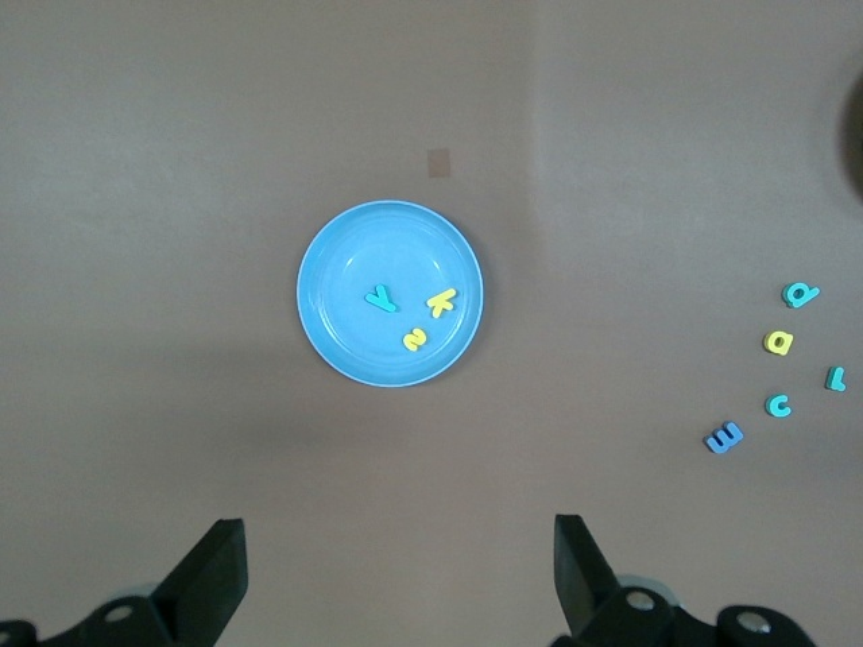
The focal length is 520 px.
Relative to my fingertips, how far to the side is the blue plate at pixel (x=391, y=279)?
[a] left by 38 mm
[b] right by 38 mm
a
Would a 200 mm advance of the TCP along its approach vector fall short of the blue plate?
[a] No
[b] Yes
b
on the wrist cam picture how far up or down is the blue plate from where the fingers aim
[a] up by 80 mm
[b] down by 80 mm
a
